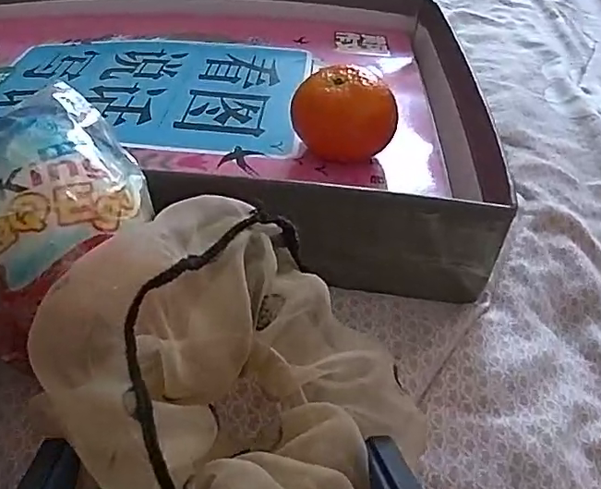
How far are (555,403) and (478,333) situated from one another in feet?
0.109

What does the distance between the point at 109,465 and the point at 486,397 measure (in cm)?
10.7

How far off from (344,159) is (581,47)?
0.293 meters

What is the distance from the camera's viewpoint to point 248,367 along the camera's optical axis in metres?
0.111

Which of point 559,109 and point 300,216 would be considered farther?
point 559,109

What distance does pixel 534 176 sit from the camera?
240mm

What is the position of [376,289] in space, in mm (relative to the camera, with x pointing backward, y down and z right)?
(-180, 14, 24)

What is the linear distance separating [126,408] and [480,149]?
163 mm

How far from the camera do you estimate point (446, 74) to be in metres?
0.267

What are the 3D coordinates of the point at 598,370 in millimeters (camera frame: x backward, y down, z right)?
(-163, 38, 98)

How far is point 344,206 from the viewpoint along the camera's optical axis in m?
0.160

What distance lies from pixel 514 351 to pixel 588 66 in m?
0.291

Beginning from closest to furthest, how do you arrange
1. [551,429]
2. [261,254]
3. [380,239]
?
[261,254] < [551,429] < [380,239]

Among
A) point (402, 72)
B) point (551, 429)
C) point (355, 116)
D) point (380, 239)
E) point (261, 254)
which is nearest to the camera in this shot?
point (261, 254)

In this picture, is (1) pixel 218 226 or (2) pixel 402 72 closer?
(1) pixel 218 226

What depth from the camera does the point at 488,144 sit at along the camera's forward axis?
19.4cm

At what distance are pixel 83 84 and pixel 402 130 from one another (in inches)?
6.11

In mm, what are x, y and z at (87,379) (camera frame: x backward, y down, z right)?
(-92, 23, -37)

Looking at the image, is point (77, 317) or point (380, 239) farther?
point (380, 239)

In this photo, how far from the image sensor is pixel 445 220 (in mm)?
160

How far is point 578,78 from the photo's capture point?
1.118 ft

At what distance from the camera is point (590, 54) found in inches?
14.88

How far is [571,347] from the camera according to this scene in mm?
171
